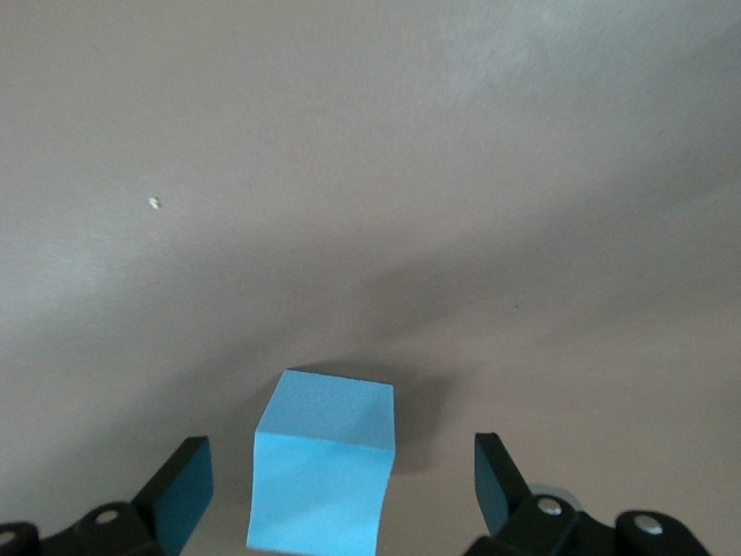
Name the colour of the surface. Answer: The surface is greyish beige.
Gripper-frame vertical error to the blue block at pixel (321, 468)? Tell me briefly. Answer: 2.0 centimetres down in the wrist view.
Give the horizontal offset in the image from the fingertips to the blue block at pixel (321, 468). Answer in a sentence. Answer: My estimate is 1.0 centimetres to the left.
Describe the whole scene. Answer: A light blue block sits on a plain greyish-beige surface, between the two dark fingers of a gripper at the bottom of the view. Soft shadows spread across the surface, and a tiny pale speck lies towards the upper left. The rest of the surface is mostly bare.
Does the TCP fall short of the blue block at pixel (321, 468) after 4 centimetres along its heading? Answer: no
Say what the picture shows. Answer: The picture shows a light blue block on a plain surface, with a dark gripper finger on either side of it.
